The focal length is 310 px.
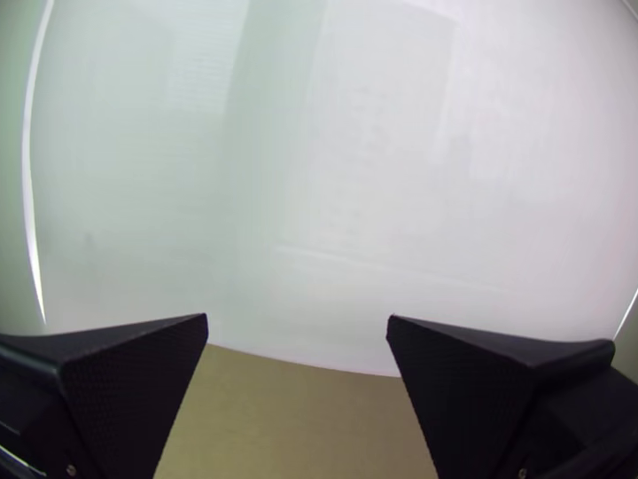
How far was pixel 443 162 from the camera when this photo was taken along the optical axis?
0.48m

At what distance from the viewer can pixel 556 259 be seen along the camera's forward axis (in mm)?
559

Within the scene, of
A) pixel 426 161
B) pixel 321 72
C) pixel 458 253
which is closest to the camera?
pixel 321 72

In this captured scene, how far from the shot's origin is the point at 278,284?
54.8 cm

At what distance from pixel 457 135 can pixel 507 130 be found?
0.11 meters

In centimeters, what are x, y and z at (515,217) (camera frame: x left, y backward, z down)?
(-39.5, -52.4, -4.4)

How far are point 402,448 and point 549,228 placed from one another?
538mm

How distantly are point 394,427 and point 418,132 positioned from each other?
51.8 centimetres

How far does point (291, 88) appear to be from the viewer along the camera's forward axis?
437mm

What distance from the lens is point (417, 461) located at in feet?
1.31

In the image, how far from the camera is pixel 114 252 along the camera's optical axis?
1.694ft

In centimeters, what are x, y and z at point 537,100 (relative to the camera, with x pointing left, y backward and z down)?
(-43.3, -43.9, -27.0)

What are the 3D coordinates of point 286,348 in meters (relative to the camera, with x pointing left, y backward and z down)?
(0.064, -0.594, 0.221)

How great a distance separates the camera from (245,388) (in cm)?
48.8

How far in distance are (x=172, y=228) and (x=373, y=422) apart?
1.659ft

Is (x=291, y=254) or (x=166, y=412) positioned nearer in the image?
(x=166, y=412)

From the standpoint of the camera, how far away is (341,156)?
478mm

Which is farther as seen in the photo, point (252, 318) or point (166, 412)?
point (252, 318)

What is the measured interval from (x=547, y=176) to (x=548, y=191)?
0.103 feet

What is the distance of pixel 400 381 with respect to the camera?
0.59 metres

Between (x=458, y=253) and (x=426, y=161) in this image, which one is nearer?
(x=426, y=161)

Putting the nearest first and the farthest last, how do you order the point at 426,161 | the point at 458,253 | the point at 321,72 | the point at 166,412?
the point at 166,412
the point at 321,72
the point at 426,161
the point at 458,253

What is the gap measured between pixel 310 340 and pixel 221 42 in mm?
571
